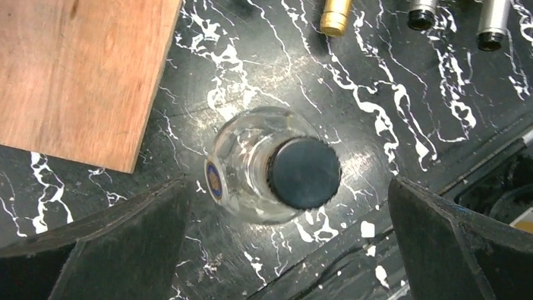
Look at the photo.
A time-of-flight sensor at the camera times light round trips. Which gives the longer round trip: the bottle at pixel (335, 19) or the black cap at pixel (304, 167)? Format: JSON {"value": "the bottle"}
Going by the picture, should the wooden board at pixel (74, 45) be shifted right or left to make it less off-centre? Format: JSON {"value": "right"}
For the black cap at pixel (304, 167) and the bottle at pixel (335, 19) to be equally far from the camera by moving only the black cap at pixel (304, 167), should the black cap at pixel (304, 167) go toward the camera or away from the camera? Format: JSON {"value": "away from the camera"}
